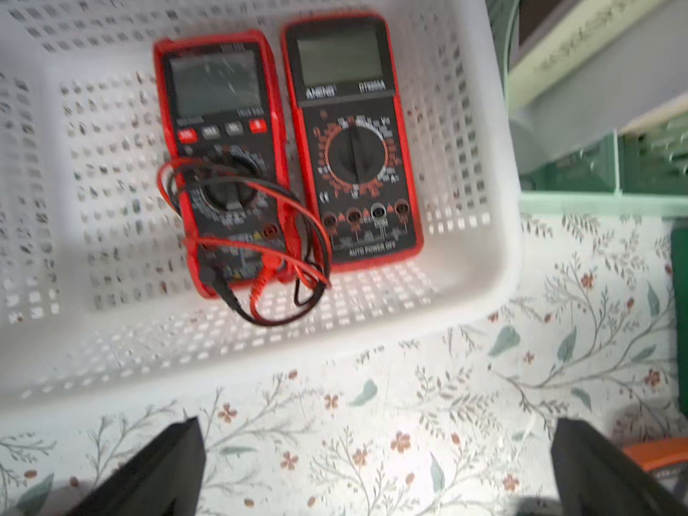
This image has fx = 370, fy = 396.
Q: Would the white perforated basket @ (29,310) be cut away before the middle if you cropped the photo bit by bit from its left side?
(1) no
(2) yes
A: (2) yes
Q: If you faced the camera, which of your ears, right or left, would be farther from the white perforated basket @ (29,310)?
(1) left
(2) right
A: (1) left
